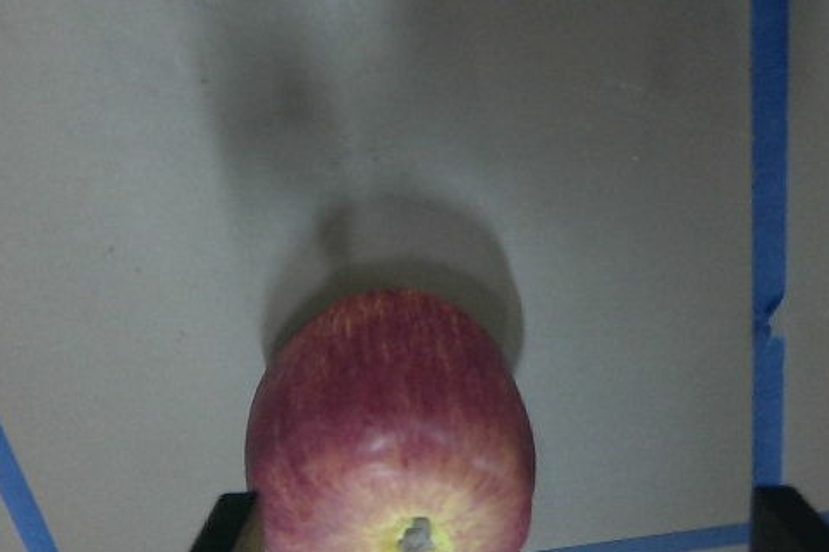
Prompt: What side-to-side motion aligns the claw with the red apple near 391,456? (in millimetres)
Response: Left: 23 millimetres.

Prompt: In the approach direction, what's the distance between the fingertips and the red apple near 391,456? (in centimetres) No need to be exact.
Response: Roughly 2 centimetres.

